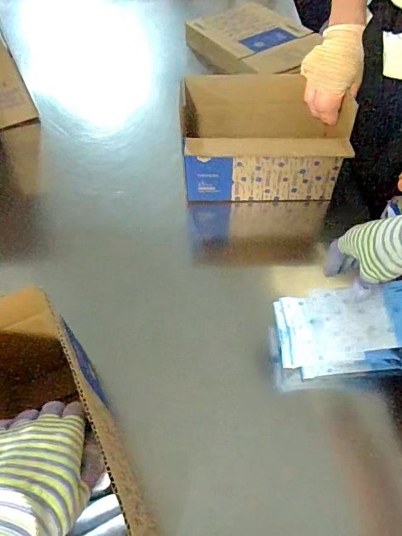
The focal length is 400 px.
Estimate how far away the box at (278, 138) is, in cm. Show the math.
Edge pixels: (179, 125), (353, 125)
Physical size ≈ 27.9 cm
Size in pixels = 353 − 179 = 174 px
Depth = focal length × physical size / size in pixels = 400 × 27.9 / 174 = 64.1 cm
